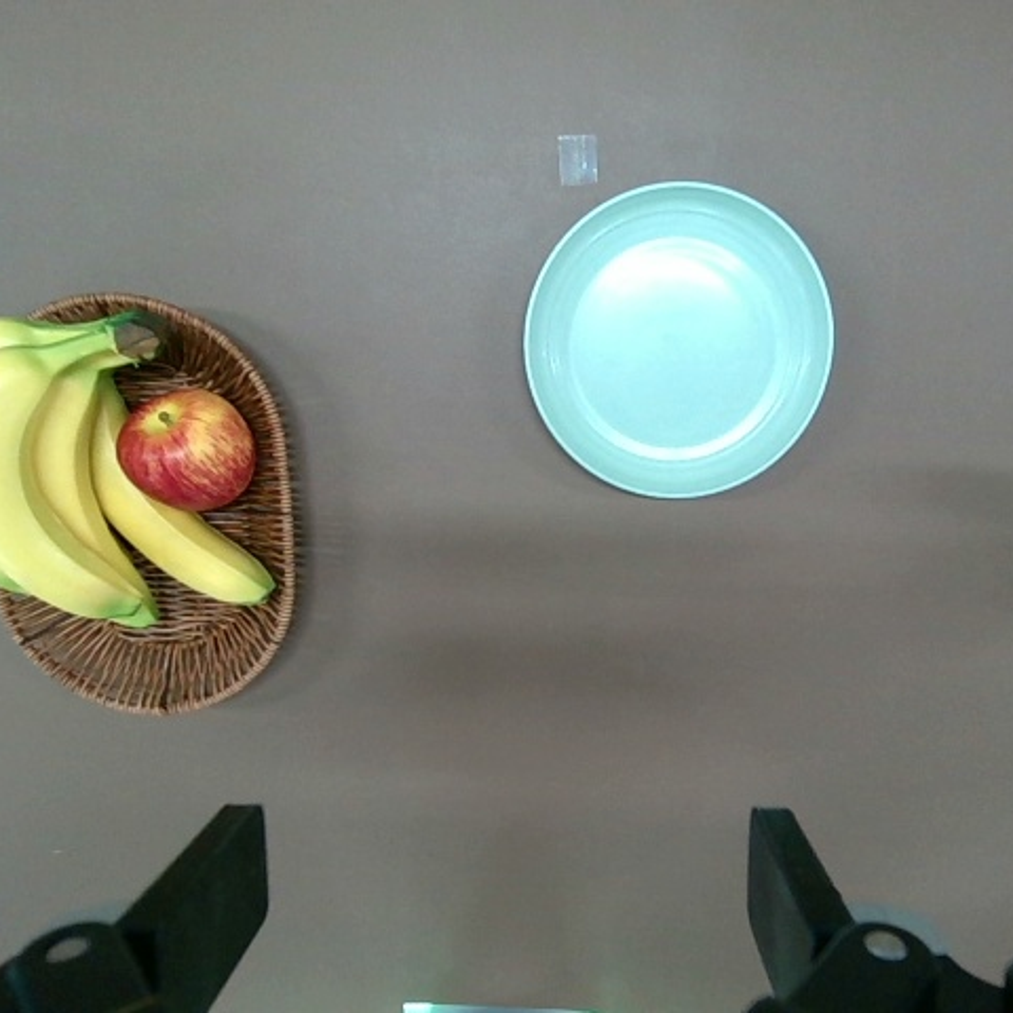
1. i wonder if the red apple seen at (x=186, y=444) is wider than 3 centimetres
Yep.
2. 10 centimetres of clearance, enough for the pale mint plate seen at (x=678, y=311)?
Nope.
3. I'm wondering how far the red apple seen at (x=186, y=444) is from the wicker basket seen at (x=201, y=655). No need to be exact.
About 16 centimetres.
4. Quick one: the wicker basket seen at (x=201, y=655) or the red apple seen at (x=186, y=444), which is farther out from the camera?
The wicker basket.
